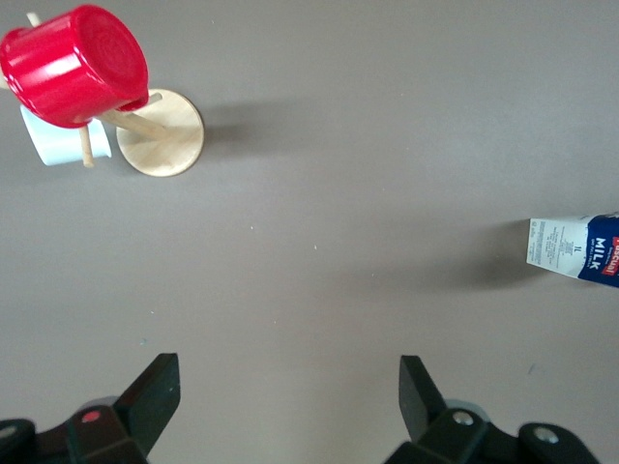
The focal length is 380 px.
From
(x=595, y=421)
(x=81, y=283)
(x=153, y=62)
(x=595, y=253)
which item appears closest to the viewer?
(x=595, y=253)

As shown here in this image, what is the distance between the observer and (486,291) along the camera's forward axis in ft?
1.934

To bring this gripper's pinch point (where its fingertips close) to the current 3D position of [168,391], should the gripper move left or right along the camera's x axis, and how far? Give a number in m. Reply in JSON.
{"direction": "left", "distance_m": 0.044}

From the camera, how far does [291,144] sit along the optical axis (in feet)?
1.828

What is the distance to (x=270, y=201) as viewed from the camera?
0.567 m

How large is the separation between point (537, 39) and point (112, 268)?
0.722 metres

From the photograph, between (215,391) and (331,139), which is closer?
(331,139)

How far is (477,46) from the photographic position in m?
0.543

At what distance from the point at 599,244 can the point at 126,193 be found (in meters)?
0.645

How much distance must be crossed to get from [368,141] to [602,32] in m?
0.372

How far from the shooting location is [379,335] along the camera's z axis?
1.954 ft

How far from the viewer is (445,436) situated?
9.7cm

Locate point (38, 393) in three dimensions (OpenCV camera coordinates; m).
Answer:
(-0.443, 0.255, 0.600)

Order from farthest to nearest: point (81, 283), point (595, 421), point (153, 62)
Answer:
1. point (595, 421)
2. point (81, 283)
3. point (153, 62)

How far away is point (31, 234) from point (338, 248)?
47.0cm

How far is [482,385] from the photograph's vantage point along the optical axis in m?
0.608

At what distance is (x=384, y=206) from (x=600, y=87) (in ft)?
1.195

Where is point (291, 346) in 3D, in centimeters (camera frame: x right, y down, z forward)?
(-3.3, 17.6, 59.6)

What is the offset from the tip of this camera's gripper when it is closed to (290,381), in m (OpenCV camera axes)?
(-0.025, 0.172, 0.439)

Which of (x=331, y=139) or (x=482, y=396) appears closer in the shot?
(x=331, y=139)

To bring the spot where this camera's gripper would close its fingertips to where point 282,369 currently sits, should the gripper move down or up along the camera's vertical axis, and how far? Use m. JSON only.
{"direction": "down", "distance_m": 0.152}

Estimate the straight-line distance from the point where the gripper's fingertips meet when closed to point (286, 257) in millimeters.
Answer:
416

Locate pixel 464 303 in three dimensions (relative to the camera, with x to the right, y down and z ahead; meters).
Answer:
(0.241, 0.106, 0.591)

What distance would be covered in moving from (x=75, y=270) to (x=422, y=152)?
0.560 metres

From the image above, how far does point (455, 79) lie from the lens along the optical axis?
54.9cm

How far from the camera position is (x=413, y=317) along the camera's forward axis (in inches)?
23.33
